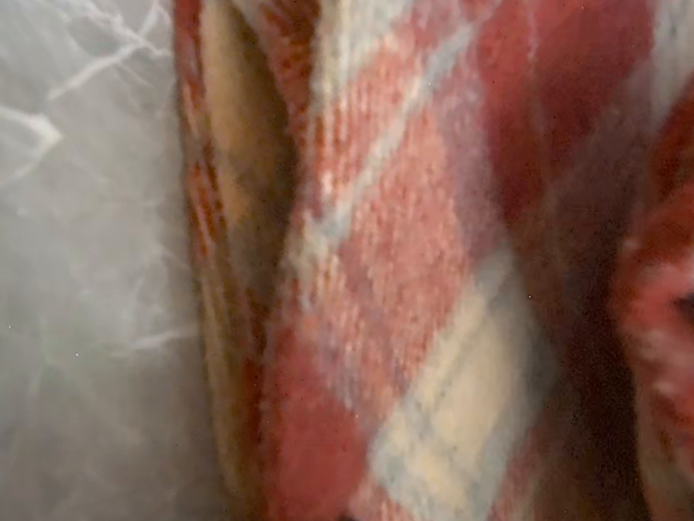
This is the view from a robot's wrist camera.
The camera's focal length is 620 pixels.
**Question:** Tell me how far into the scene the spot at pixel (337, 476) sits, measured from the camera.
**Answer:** 9cm

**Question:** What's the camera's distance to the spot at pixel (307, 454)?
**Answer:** 8cm

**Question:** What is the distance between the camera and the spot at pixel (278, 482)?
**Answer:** 8cm

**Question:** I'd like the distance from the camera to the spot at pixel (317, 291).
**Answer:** 8cm

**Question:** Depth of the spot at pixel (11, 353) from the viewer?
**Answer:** 7cm

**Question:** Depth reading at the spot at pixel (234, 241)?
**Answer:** 9cm

